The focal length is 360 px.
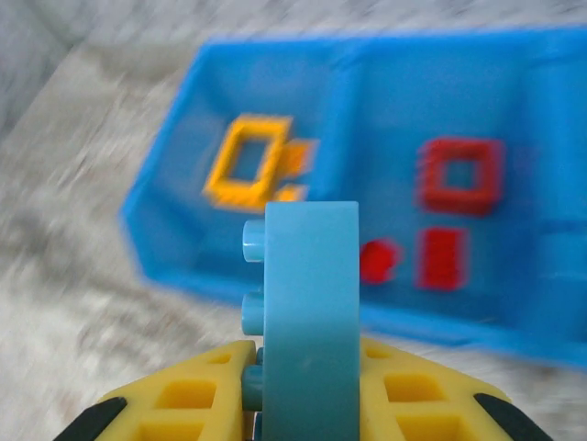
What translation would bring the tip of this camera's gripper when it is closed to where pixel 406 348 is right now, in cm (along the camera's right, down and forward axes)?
(9.2, 7.0, 20.2)

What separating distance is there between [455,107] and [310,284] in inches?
13.01

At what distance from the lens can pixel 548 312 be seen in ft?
0.677

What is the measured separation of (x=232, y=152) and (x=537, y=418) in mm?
358

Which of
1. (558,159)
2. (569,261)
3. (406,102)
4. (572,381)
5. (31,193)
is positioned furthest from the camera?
(31,193)

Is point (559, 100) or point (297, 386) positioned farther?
point (559, 100)

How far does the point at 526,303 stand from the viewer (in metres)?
0.221

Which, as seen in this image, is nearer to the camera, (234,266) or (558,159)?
(558,159)

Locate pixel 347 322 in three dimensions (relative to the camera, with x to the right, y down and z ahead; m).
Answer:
(0.010, 0.020, 0.071)

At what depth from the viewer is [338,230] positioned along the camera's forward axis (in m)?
0.073

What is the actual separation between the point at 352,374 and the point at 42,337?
0.418 metres

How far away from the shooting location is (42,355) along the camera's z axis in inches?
14.23

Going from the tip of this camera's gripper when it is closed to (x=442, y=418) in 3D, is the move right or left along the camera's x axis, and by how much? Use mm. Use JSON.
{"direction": "right", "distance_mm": 23}

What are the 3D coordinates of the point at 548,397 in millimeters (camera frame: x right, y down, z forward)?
(186, 129, 260)

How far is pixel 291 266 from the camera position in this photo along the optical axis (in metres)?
0.073

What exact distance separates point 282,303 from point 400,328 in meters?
0.209

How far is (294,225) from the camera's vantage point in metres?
0.074

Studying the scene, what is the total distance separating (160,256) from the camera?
12.73 inches

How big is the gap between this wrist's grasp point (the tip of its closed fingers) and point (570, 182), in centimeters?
21.3

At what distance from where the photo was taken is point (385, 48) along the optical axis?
308 mm

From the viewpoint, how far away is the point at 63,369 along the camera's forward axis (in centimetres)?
34.9

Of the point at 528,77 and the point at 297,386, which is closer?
the point at 297,386

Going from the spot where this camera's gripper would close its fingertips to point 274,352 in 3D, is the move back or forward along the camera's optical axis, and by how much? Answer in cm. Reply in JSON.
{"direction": "back", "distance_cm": 2.2}

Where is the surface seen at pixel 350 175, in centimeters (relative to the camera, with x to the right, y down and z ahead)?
(5.4, -4.3, 34.7)

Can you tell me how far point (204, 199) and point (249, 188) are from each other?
57 millimetres

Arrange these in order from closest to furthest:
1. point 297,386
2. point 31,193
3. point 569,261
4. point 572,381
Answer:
point 297,386 → point 569,261 → point 572,381 → point 31,193

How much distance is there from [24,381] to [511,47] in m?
0.534
